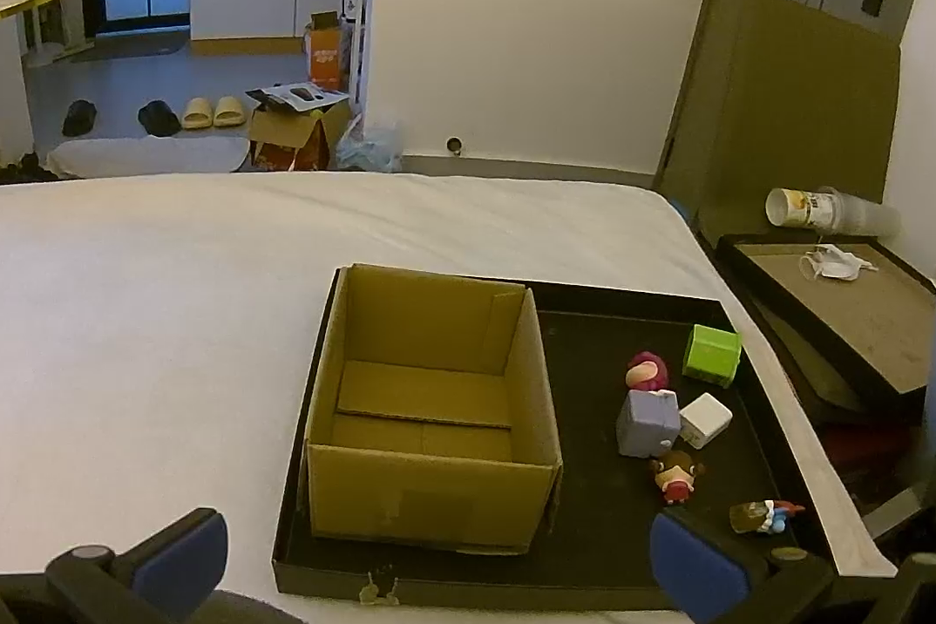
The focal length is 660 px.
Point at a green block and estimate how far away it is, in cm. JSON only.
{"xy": [713, 354], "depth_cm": 53.3}
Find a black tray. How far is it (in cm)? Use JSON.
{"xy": [626, 587], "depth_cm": 36.9}
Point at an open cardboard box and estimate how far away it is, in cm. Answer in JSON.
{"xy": [428, 422], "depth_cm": 47.7}
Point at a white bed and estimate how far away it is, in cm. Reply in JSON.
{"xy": [57, 317], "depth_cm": 54.0}
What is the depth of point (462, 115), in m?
1.60
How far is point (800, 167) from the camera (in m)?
0.86
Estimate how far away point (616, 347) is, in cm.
58.5
